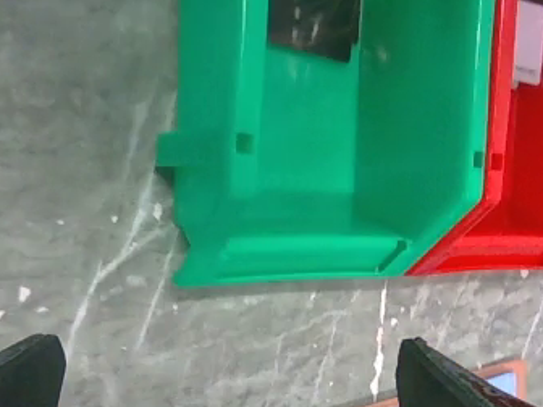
**Question:** how far is the green bin at [311, 163] in front of gripper along the direction its pointing
Measure in inches.
**Answer:** 6.5

**Question:** sideways offset the green bin at [311, 163] vs gripper
Measure in inches. Positive means right.
**Answer:** +1.0

